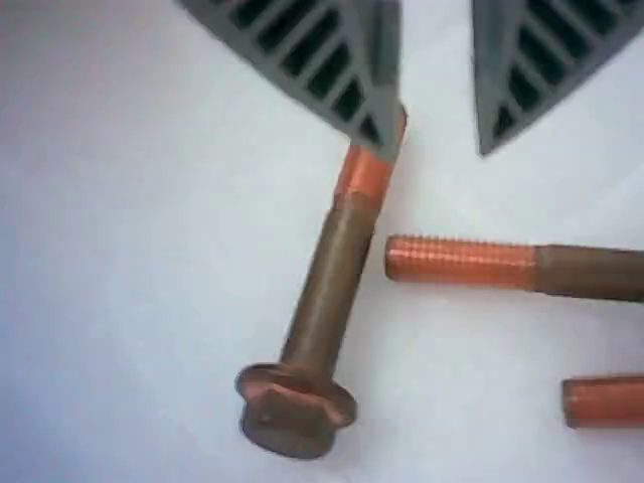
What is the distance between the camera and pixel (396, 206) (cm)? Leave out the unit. 20.6
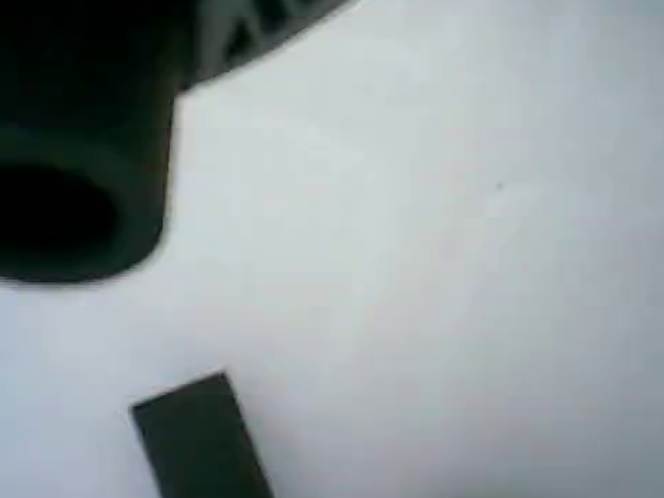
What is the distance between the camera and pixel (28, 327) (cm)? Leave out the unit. 24.9
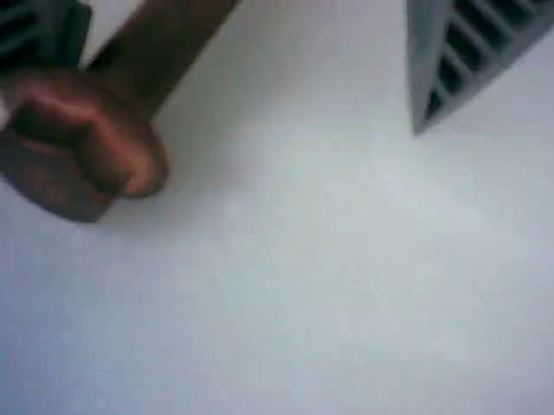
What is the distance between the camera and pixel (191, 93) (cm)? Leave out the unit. 12.8
